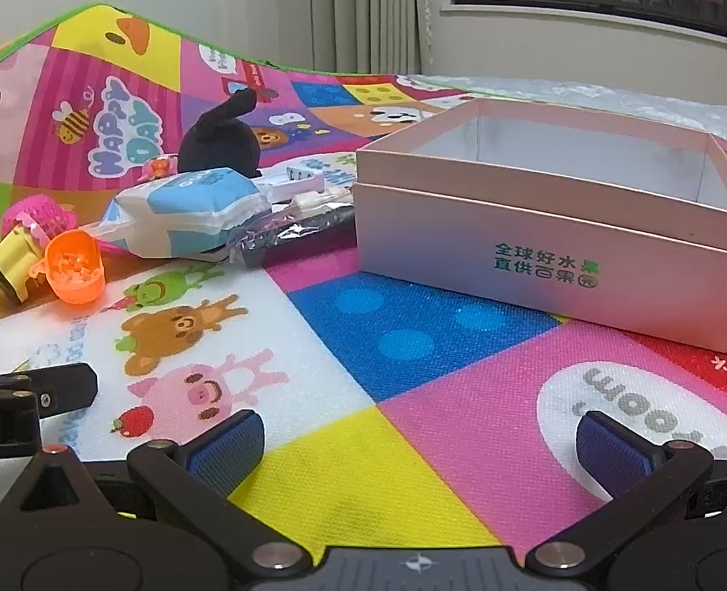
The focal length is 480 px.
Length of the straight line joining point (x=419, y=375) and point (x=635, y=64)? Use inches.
Roughly 83.1 inches in a straight line.

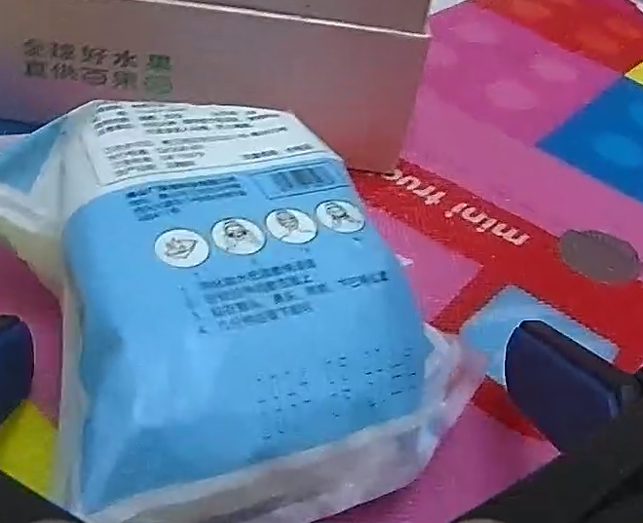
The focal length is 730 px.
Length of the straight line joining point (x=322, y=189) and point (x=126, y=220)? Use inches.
Roughly 1.5 inches in a straight line.

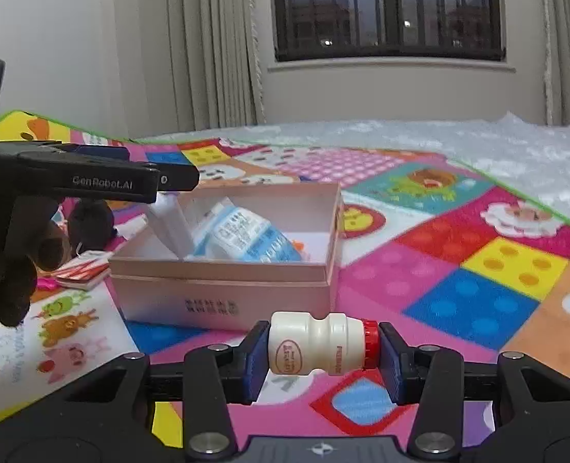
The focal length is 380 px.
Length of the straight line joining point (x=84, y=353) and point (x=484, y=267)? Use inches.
Roughly 15.7 inches in a straight line.

